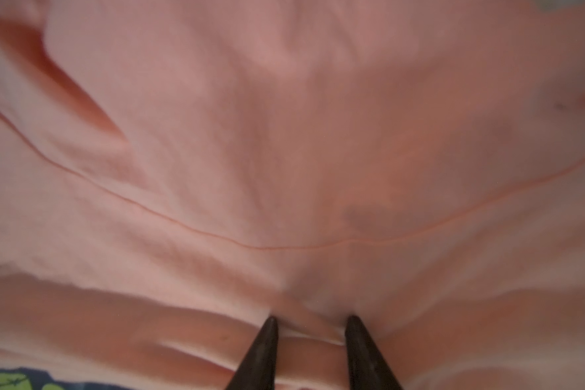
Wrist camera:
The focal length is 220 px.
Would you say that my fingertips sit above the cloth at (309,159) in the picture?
no
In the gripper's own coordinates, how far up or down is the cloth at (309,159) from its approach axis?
up by 66 millimeters
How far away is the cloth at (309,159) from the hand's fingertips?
67 millimeters
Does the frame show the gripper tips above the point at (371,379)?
yes
